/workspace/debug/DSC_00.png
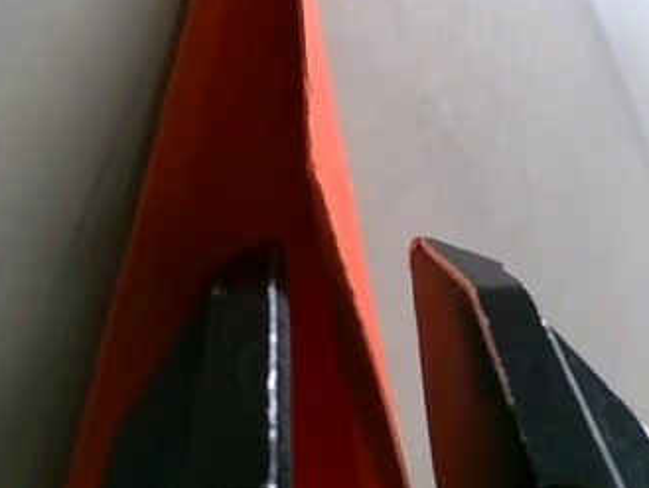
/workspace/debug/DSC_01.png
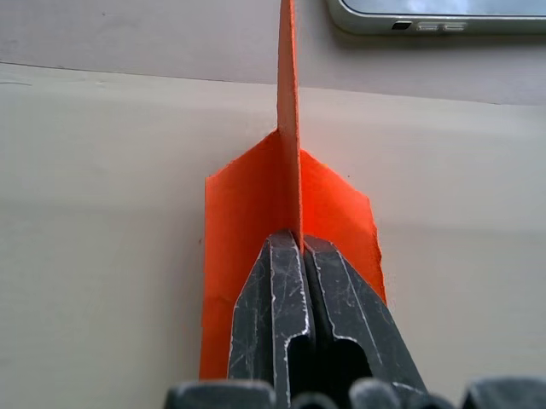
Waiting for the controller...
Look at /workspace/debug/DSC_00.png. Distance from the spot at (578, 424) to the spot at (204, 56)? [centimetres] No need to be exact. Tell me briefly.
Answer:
It comes to 5 centimetres.
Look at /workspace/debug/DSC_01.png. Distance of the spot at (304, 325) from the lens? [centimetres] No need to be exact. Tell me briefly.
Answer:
The depth is 6 centimetres.
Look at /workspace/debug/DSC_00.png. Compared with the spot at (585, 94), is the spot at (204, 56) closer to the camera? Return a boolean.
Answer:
True
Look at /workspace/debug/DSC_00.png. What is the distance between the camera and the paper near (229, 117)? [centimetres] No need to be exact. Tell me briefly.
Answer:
It's 9 centimetres away.
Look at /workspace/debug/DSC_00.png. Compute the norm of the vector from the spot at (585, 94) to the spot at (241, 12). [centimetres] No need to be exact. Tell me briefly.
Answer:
Straight line: 15 centimetres.
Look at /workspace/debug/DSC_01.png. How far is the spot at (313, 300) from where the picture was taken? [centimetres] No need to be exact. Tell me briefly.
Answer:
Around 7 centimetres.
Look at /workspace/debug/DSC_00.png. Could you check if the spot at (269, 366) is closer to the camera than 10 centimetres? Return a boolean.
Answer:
True
